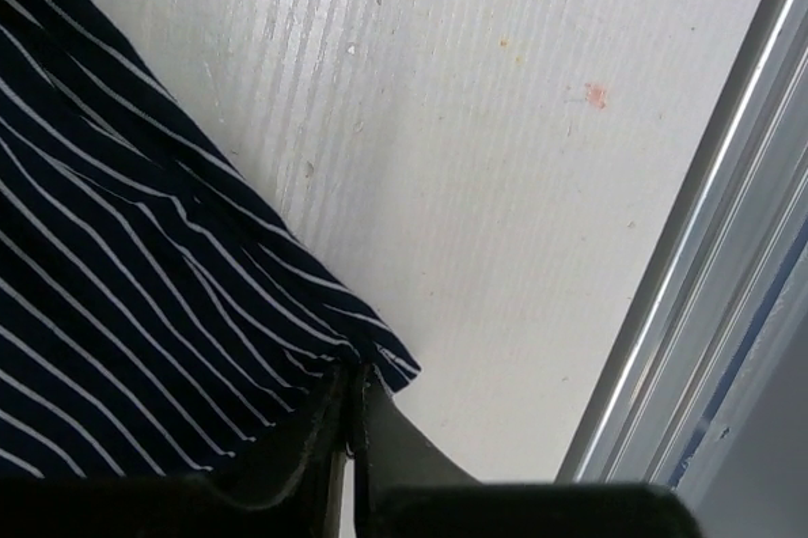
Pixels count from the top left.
Input: Measured only along the gripper's pointing direction, how far away from the fingertips is the metal rail at pixel [700, 279]?
Output: 0.046 m
Input: What direction, left or right, puts the gripper in line with the metal rail at pixel [700, 279]?
Output: right
Input: Tell the distance of the fingers tips to the striped underwear at pixel [102, 265].
Output: 0.069 m
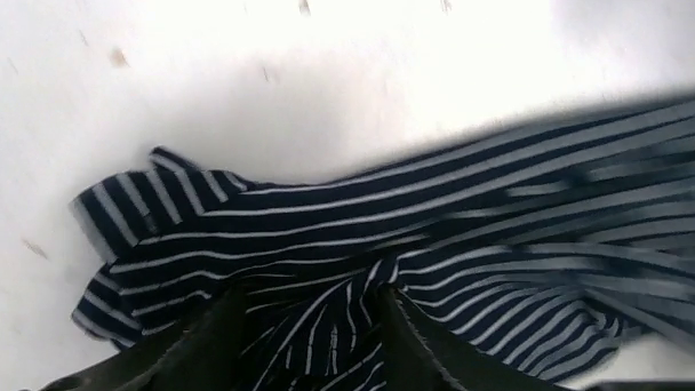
Input: Measured only along the gripper's pointing direction, how far away from the fingertips is the underwear at pixel [478, 224]?
Output: 0.022 m
Input: What direction, left or right, puts the gripper in line with the underwear at pixel [478, 224]?
Output: right
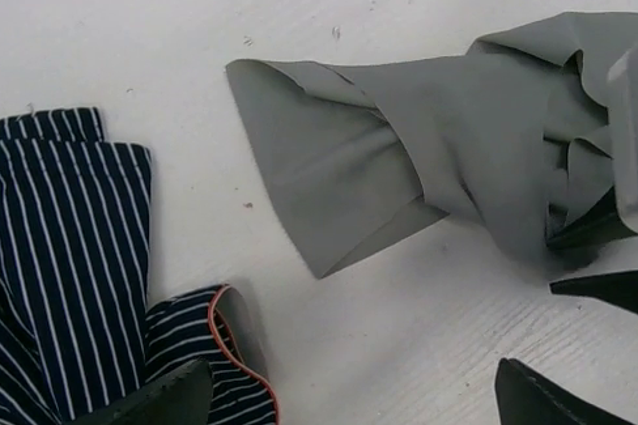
Input: Measured only along the gripper's pointing direction, how far away from the fingertips is the striped underwear at pixel [50, 264]?
Output: 0.071 m
Input: What direction, left or right, puts the gripper in line with the striped underwear at pixel [50, 264]?
Output: left
